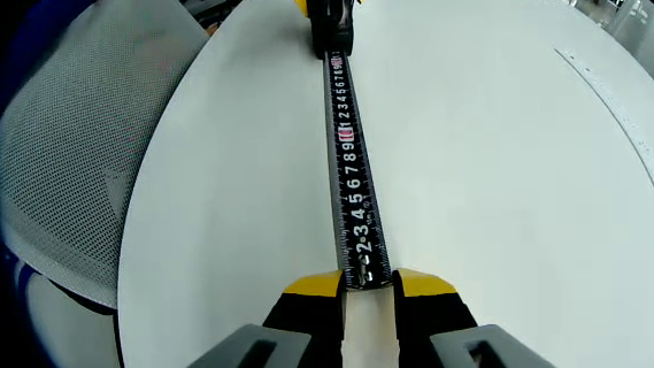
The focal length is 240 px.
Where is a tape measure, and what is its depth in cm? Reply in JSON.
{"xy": [358, 225], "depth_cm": 12.4}
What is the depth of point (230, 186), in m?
0.16
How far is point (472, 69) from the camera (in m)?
0.24
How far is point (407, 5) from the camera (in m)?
0.35
